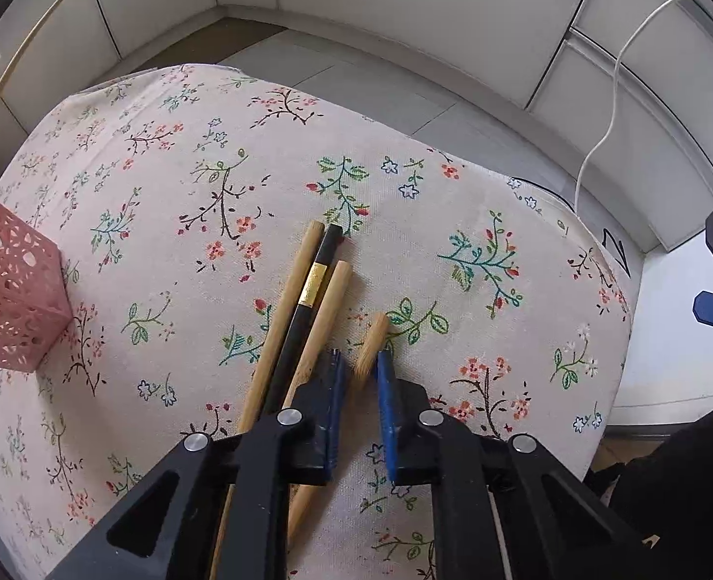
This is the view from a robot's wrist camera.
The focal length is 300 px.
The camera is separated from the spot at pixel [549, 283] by 13.8 cm.
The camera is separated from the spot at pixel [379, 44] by 54.8 cm.
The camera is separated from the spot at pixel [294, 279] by 13.1 cm.
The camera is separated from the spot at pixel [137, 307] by 12.7 cm.
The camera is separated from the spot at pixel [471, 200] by 15.1 cm.
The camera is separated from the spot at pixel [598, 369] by 12.4 cm.
